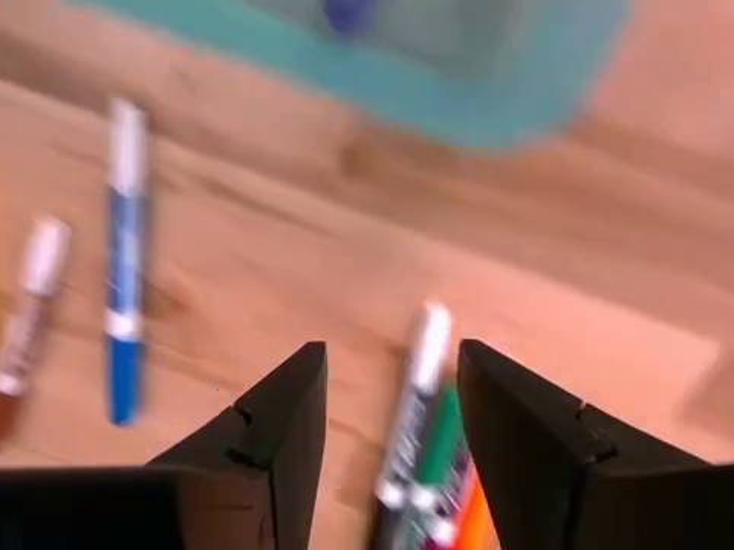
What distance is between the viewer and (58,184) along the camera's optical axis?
7.11 inches

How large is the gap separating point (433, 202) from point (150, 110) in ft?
0.329

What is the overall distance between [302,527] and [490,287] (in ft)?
0.372

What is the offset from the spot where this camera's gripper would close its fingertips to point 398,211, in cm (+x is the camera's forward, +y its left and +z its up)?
(5.7, -0.4, 4.0)

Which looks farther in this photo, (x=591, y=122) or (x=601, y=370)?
(x=601, y=370)

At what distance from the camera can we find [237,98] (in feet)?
0.523

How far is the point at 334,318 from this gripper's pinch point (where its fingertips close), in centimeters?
7.9

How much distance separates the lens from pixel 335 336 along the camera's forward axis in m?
0.189

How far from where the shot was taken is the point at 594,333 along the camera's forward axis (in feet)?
0.571

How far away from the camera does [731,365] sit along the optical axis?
172 mm

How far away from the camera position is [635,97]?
0.144 metres

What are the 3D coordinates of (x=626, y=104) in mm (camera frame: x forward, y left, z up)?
(145, -75, 49)

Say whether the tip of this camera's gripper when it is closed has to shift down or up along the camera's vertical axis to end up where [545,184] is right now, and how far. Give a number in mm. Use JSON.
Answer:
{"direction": "up", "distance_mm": 47}

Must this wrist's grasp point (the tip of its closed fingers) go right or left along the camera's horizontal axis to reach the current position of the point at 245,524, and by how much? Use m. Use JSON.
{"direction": "left", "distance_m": 0.019}

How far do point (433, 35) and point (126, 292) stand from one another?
0.459ft

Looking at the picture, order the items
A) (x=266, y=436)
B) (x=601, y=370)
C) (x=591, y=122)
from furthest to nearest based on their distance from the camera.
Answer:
(x=601, y=370)
(x=591, y=122)
(x=266, y=436)

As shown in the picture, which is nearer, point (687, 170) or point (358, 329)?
point (687, 170)

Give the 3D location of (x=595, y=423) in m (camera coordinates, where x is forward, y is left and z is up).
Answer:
(0.069, -0.031, -0.021)

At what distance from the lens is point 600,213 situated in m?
0.158

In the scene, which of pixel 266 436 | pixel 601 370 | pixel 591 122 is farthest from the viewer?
pixel 601 370

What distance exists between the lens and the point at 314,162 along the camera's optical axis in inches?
6.47

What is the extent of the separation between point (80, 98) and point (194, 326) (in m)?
0.092

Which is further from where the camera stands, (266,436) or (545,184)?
(545,184)

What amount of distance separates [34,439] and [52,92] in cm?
17.0

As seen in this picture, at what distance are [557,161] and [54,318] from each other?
0.675 feet

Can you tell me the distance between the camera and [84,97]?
0.166 m

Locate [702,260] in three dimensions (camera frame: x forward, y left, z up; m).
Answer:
(0.159, -0.106, 0.005)
